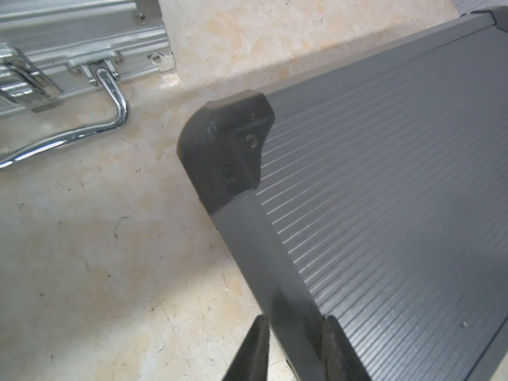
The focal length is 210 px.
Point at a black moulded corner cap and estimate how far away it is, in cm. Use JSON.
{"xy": [225, 132], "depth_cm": 9.9}
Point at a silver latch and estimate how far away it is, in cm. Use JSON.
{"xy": [34, 88], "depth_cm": 14.0}
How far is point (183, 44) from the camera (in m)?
0.200
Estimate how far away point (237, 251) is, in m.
0.095
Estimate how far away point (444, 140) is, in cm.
14.6
